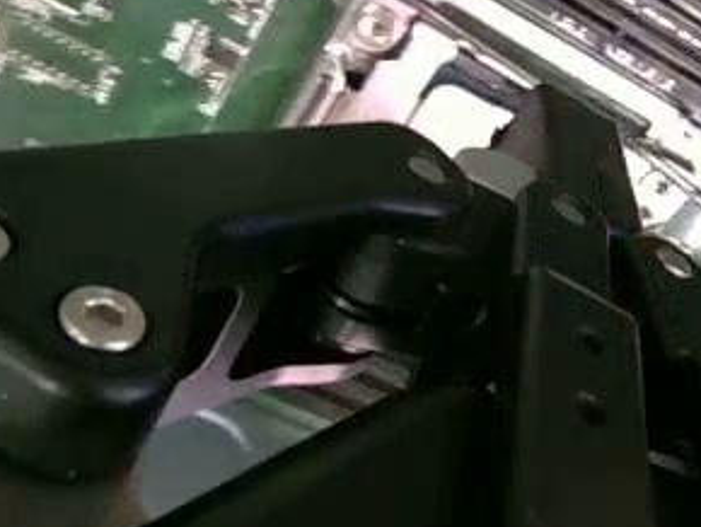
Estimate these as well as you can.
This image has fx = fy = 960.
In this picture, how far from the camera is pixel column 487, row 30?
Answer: around 19 centimeters
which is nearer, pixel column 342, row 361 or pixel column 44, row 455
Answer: pixel column 44, row 455
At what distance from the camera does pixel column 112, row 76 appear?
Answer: around 21 centimeters
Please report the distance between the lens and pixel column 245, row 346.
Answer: around 11 centimeters
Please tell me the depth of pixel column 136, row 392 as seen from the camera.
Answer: around 7 centimeters
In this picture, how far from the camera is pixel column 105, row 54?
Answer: around 20 centimeters
